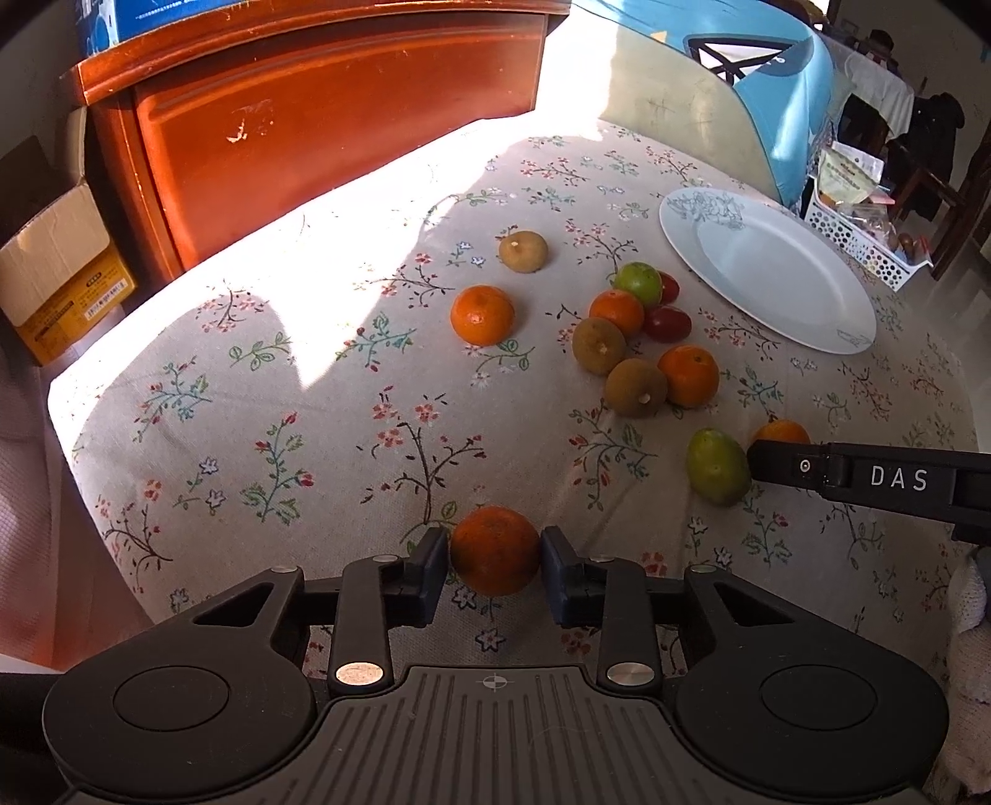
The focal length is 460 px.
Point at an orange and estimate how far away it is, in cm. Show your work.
Location: (494, 550)
Endpoints: (494, 505), (494, 596)
Span in the image = 596 - 505 = 91 px
Real span: about 3.0 cm
Depth = focal length * real span / span in the image = 460 * 3.0 / 91 = 15.2 cm
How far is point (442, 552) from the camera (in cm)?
13.2
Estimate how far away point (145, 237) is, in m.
0.241
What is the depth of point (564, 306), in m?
0.258
